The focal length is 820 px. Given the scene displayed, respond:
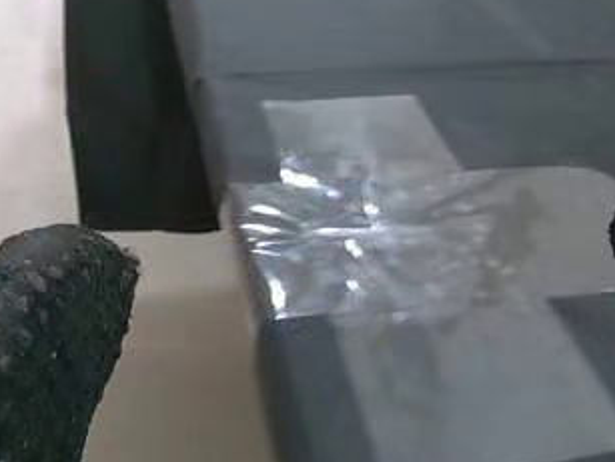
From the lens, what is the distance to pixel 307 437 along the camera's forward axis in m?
0.17

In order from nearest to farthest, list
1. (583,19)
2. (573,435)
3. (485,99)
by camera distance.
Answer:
1. (573,435)
2. (485,99)
3. (583,19)

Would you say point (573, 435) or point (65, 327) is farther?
point (573, 435)

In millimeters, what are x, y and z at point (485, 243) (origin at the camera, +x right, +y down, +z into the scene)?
(49, 3, 224)

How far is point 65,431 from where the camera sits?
83mm

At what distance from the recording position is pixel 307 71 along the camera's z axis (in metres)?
0.30

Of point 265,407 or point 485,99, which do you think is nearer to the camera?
point 265,407

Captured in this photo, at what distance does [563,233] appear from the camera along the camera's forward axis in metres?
0.23

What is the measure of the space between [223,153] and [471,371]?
0.11 metres

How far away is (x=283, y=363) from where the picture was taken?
0.617ft

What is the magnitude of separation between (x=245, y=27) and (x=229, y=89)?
0.05 m

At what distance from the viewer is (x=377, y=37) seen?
1.073 ft

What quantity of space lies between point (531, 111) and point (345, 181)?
85 millimetres

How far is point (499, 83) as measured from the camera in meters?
0.30

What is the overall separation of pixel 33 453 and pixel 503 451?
0.12 meters

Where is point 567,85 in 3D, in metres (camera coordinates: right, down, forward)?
(0.098, -0.055, 0.305)

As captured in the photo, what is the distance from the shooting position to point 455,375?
18.6cm

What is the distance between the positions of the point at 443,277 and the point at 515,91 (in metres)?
0.11

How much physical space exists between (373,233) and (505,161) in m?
0.06

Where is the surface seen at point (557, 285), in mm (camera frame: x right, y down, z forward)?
(65, 14, 212)

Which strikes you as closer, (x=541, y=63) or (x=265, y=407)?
(x=265, y=407)

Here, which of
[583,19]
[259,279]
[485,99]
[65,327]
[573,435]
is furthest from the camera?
[583,19]

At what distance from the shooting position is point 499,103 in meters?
0.29
